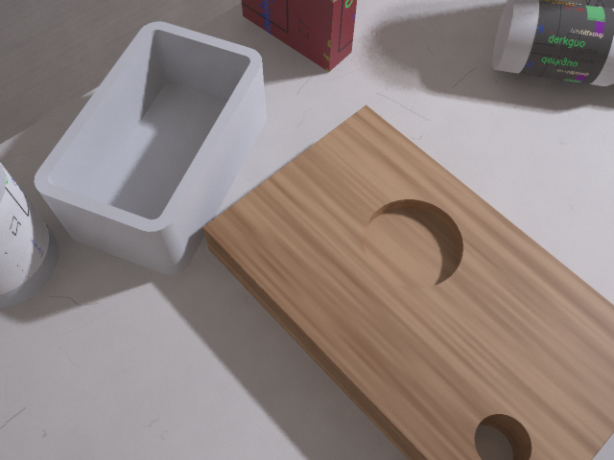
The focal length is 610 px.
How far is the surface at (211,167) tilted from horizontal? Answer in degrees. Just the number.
90
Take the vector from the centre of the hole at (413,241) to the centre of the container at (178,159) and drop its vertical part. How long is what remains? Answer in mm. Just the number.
147
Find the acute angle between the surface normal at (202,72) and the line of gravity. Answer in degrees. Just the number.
90
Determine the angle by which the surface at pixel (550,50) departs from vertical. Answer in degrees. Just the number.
27
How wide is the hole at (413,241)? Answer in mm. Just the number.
51
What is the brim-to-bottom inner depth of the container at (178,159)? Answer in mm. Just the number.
43
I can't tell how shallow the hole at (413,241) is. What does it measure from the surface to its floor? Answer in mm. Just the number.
8
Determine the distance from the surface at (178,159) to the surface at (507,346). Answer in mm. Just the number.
207
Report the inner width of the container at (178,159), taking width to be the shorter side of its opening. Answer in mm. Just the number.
62
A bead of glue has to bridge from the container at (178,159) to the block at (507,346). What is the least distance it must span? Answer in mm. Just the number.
6
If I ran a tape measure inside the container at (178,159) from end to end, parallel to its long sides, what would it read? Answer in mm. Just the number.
112
